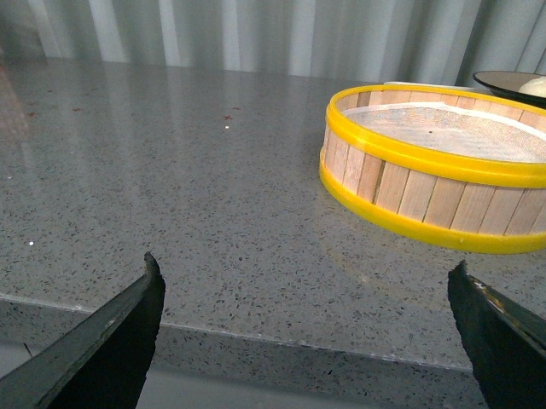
Operator: Looking at the image, how far left or right of the fingertips is the yellow-rimmed wooden steamer basket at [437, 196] (mm)? Format: JSON Count right as positive.
Robot: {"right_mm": 101}
Operator: How far does the hand need to go straight ahead to be even with the yellow-rimmed wooden steamer basket (mm)? Format: JSON
Robot: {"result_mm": 123}
